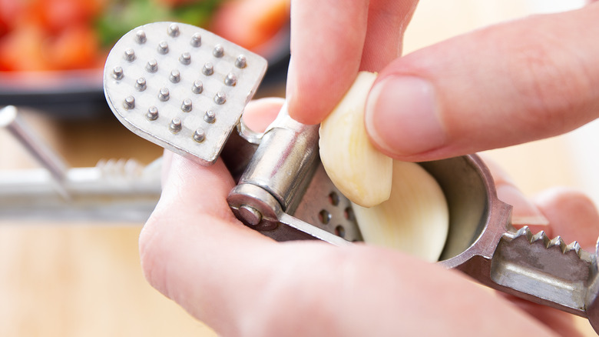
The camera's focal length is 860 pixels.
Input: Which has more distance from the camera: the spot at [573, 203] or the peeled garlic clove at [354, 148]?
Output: The spot at [573, 203].
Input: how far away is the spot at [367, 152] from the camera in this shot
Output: 7.2 in.
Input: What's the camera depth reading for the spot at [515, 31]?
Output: 7.0 in.
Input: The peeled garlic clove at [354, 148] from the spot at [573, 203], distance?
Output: 3.9 in.
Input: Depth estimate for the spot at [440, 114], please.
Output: 6.9 in.
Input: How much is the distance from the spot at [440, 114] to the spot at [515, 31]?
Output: 0.9 in.
